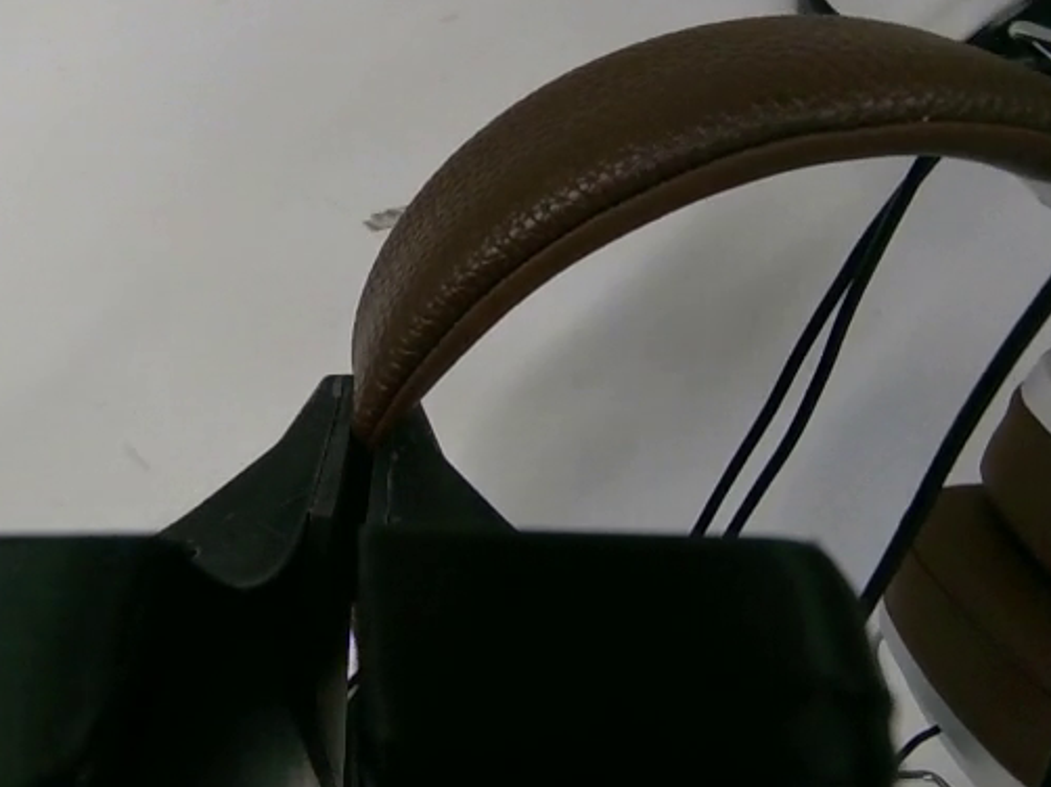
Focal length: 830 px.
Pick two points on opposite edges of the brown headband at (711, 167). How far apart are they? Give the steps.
Real size ≈ 8.4 cm
Edge pixels: (362, 296), (1000, 61)
Size in pixels = √((1000 - 362)² + (296 - 61)²) = 680 px
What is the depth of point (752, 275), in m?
0.39
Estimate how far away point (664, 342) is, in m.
0.38
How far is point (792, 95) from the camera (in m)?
0.09
